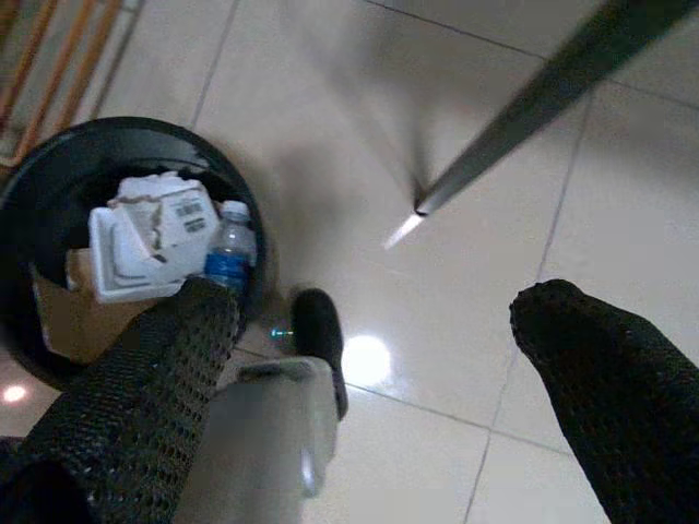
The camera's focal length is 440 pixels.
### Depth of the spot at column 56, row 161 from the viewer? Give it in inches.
Depth: 17.4 in.

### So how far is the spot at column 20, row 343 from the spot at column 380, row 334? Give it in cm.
Somewhere around 41.5 cm.

